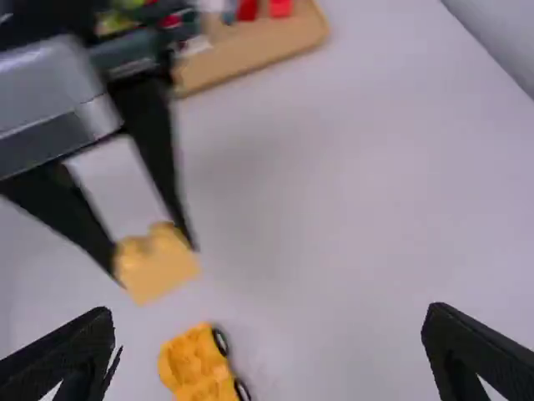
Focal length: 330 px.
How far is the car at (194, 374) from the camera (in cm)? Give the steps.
True size ~ 5.7 cm
Edges: (166, 387), (228, 360)
Apparent size = sqrt((228 - 166)**2 + (387 - 360)**2) = 68 px
Depth = focal length * true size / apparent size = 330 * 5.7 / 68 = 27.7 cm
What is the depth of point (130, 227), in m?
0.38
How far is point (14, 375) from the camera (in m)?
0.06
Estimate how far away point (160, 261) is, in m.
0.14
